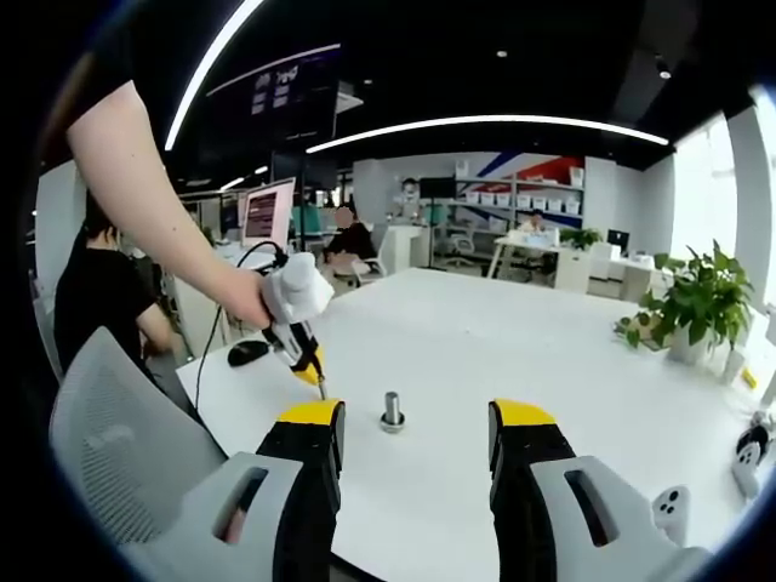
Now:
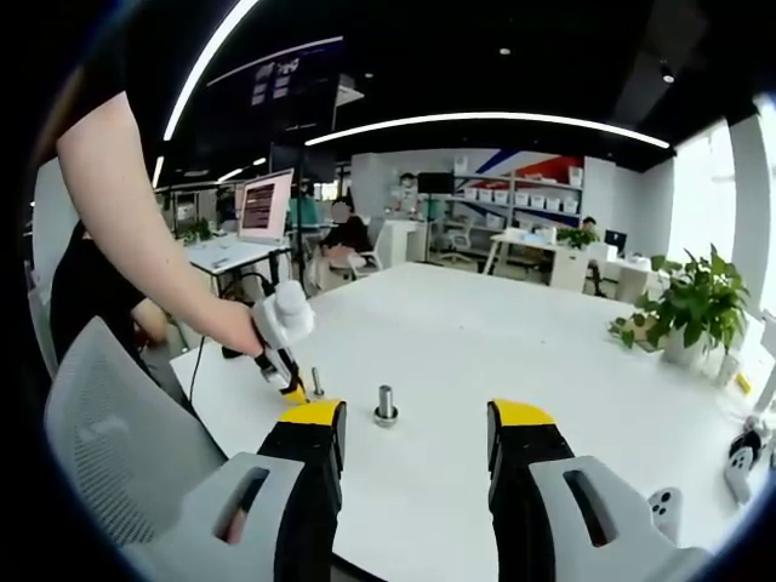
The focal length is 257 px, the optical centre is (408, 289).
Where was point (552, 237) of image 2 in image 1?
[555, 238]
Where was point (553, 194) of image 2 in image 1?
[555, 195]
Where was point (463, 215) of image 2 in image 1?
[466, 219]
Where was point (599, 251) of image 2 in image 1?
[602, 251]
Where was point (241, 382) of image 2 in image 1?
[246, 388]
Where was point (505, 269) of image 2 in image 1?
[508, 272]
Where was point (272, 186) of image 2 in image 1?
[274, 194]
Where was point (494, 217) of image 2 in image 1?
[496, 220]
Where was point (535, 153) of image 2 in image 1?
[535, 155]
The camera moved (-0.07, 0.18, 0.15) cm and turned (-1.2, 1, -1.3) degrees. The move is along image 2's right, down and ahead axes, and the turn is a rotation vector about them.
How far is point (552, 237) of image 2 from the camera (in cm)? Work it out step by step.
Same point in image 1: (555, 238)
Lens distortion: too large to triangulate
Depth by eye ≈ 280.1 cm
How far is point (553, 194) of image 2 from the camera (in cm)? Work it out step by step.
Same point in image 1: (555, 195)
Lens distortion: too large to triangulate
Depth by eye ≈ 419.1 cm
